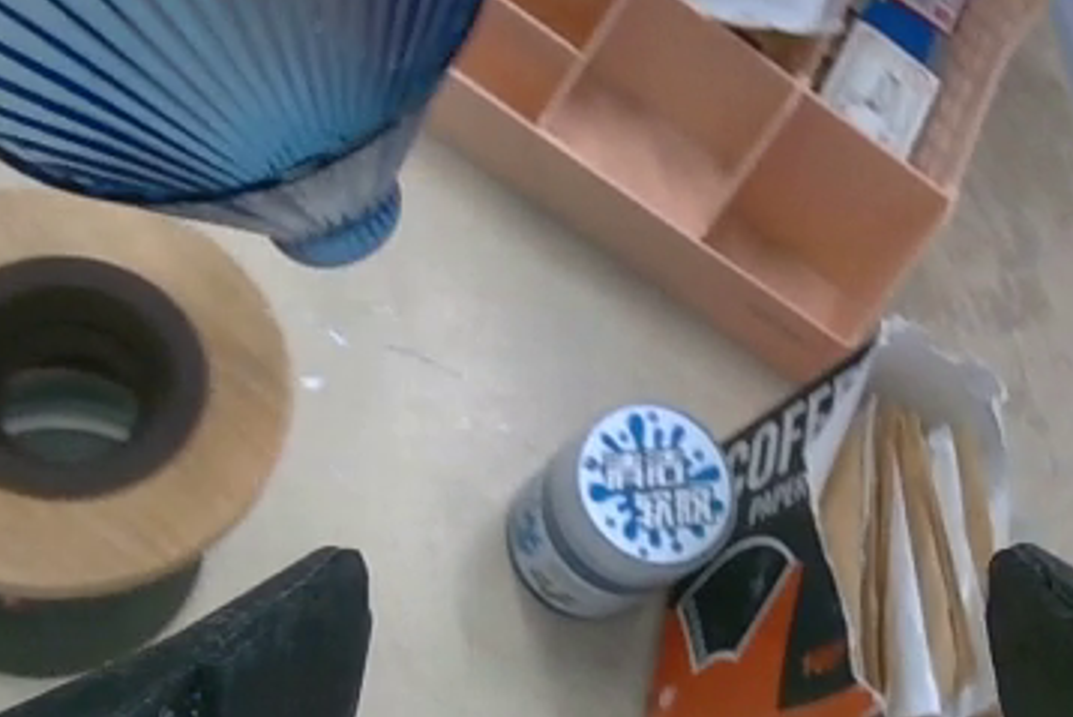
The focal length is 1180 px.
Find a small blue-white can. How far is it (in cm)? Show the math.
Location: (636, 502)
Opposite edges: (520, 578), (717, 446)
Size in pixels = √((717 − 520)² + (578 − 446)²) = 237 px
True size ≈ 9.0 cm
Distance = focal length × true size ÷ size in pixels = 1180 × 9.0 ÷ 237 = 44.8 cm
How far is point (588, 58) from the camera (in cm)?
47.8
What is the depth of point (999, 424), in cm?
41.8
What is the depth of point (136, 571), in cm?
26.2
